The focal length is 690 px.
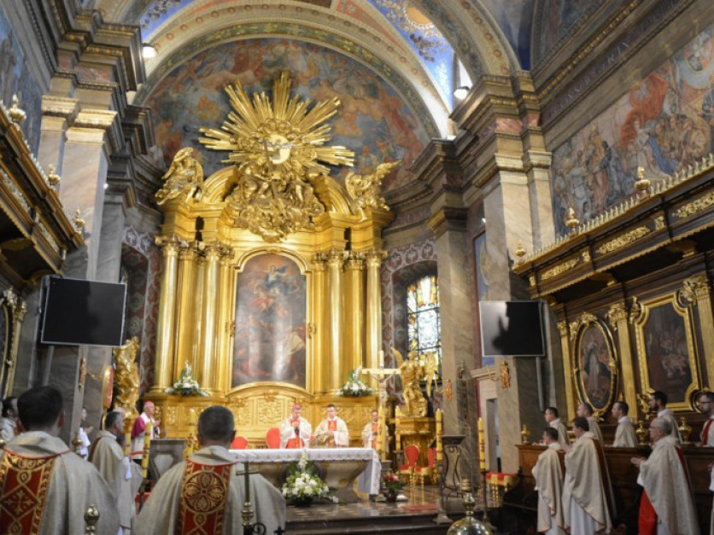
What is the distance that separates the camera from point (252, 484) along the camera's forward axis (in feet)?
11.5

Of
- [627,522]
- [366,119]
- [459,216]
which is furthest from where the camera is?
[366,119]

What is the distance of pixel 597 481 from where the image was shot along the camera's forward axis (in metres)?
7.06

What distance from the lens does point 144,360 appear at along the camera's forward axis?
605 inches

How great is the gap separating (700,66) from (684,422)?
4.24m

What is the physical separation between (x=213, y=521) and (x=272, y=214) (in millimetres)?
12954

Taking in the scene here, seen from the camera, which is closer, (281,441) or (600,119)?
(600,119)

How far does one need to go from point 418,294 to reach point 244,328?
4.28m

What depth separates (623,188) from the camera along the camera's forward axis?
969 cm

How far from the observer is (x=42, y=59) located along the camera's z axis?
9.62 m

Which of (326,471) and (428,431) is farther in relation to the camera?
(428,431)

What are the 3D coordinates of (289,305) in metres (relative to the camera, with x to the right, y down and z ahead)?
(-1.65, 0.92, 17.06)

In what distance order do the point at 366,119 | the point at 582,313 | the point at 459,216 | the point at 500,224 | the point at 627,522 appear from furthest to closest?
the point at 366,119, the point at 459,216, the point at 500,224, the point at 582,313, the point at 627,522

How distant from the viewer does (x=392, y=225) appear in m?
17.4

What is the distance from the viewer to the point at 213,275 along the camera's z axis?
16276 millimetres

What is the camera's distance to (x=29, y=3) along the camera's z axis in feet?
28.7

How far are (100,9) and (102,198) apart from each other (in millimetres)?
2857

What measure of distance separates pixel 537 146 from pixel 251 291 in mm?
8128

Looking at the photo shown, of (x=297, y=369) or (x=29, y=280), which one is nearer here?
(x=29, y=280)

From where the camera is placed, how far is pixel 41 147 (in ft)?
31.5

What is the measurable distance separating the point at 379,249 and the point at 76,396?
9148 millimetres

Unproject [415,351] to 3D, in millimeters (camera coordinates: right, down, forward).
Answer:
(1383, 1998, 16365)

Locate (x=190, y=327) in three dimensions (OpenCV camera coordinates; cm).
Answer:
(-381, 137, 1593)
